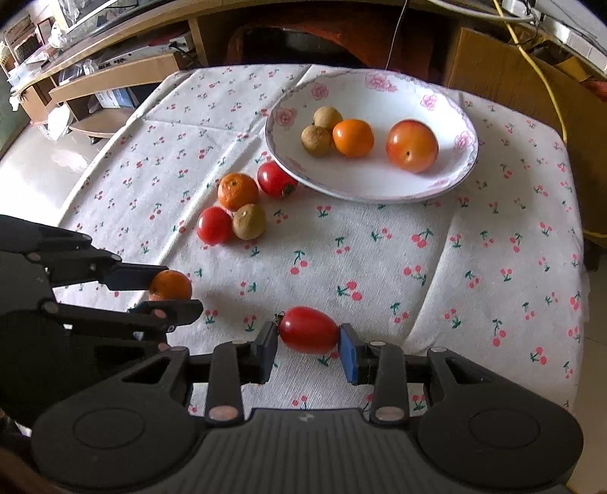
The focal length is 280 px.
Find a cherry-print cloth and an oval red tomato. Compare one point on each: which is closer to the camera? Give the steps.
Cherry-print cloth: pixel (477, 269), depth ≈ 17.8 cm
Oval red tomato: pixel (306, 330), depth ≈ 13.6 cm
Compare the depths: 13.6 < 17.8
Closer: oval red tomato
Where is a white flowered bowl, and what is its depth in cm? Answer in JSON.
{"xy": [382, 98], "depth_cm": 24.8}
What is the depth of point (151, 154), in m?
0.28
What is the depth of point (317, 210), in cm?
21.6
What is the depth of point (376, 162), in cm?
22.1
